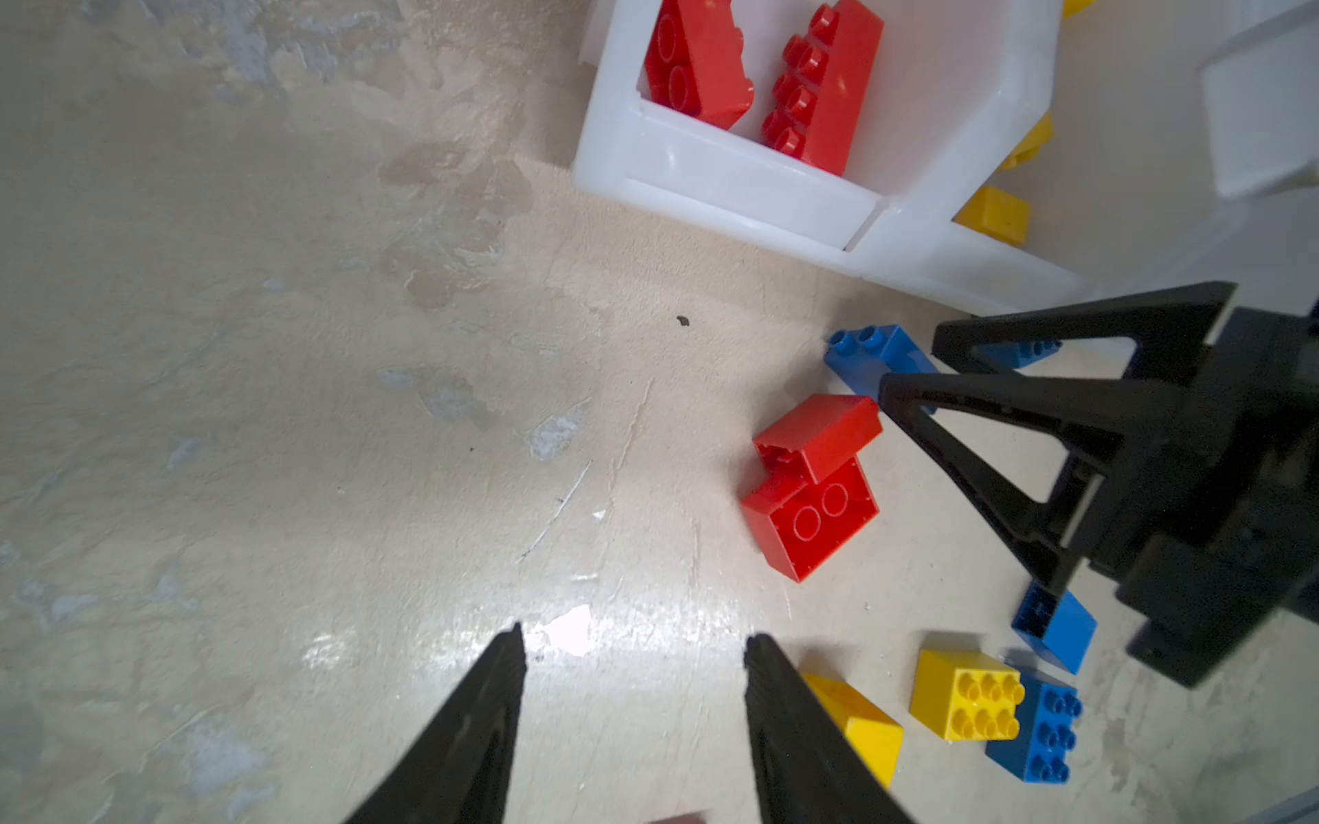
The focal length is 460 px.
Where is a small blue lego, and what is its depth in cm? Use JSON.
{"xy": [1055, 625], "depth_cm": 24.7}
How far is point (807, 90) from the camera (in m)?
0.174
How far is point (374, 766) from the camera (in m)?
0.152
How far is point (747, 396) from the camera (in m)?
0.198
